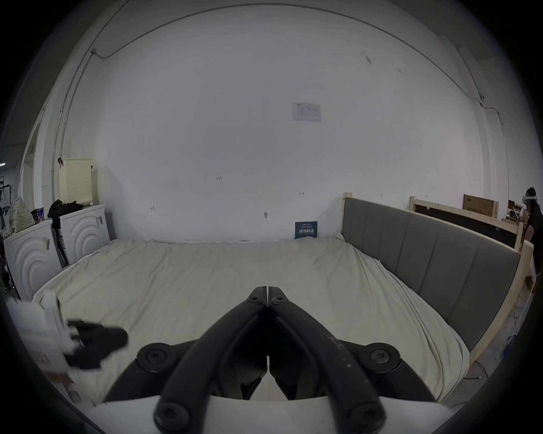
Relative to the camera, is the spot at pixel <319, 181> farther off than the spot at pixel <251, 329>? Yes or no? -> Yes
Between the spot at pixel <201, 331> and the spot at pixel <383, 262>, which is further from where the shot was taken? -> It would be the spot at pixel <383, 262>.
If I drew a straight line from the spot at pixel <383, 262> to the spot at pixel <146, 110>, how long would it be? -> Close to 205.1 centimetres.
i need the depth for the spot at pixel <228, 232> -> It's about 122.4 centimetres away.
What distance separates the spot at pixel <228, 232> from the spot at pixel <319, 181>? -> About 80.4 centimetres apart.
